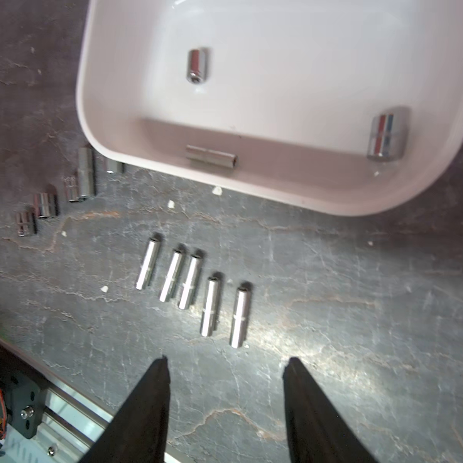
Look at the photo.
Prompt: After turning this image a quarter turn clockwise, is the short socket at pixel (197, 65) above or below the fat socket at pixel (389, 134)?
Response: Above.

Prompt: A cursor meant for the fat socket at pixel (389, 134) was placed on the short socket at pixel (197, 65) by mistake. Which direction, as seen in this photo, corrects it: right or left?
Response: Right.

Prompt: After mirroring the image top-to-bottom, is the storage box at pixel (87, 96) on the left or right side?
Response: Left.

